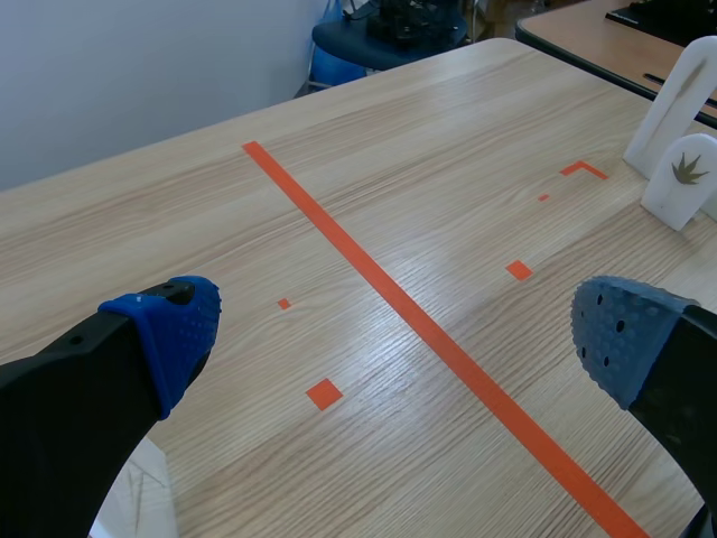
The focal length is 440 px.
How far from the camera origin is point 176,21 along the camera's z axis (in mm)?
1252

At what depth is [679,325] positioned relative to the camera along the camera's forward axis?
0.259 feet

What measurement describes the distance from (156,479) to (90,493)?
235mm

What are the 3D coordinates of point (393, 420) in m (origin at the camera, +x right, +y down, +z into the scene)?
(0.022, 0.102, 0.314)

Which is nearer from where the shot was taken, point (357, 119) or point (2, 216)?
point (2, 216)

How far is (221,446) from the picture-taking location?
0.977 ft

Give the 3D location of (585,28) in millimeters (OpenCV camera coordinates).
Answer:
(414, -463, 809)

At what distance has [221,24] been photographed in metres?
1.369

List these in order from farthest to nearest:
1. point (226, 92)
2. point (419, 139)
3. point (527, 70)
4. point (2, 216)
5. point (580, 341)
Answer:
point (226, 92)
point (527, 70)
point (419, 139)
point (2, 216)
point (580, 341)

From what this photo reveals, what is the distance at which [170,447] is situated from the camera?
296mm

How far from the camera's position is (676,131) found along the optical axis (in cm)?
47.5

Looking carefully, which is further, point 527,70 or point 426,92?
point 527,70

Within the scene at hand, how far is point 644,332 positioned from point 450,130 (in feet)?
1.728

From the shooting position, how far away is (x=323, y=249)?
42.1 cm

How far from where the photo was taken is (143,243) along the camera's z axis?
1.376ft

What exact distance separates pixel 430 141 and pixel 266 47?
1275mm

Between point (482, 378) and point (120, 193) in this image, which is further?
point (120, 193)

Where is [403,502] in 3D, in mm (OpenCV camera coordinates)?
(26, 144, 279)

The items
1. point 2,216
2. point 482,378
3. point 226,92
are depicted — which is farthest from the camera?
point 226,92

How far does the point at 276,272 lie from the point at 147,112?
1.152 m

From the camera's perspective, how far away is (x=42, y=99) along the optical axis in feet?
3.467

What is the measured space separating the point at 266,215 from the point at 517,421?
0.300 metres

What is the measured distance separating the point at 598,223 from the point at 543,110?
233mm
